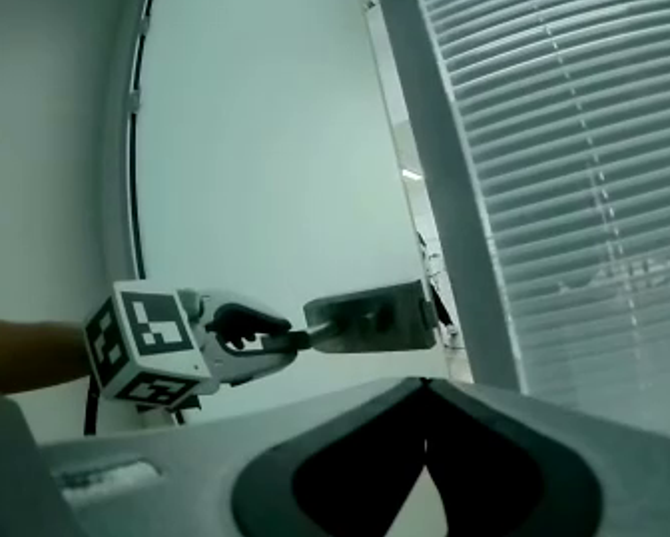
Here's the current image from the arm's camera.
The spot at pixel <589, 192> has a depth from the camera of 0.247 m.
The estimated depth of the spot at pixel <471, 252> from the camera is 0.330 m.
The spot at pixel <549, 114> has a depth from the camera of 0.256 m.
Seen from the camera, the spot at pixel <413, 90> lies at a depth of 0.340 m.
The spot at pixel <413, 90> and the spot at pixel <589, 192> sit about 0.258 m from each other.
